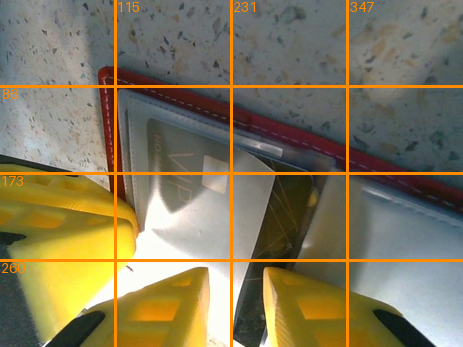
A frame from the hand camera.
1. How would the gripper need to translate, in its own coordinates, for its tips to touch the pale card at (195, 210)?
left by 0.015 metres; up by 0.016 metres; forward by 0.019 metres
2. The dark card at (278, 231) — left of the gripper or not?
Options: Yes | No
No
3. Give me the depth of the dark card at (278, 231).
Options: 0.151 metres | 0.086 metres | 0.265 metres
0.086 metres
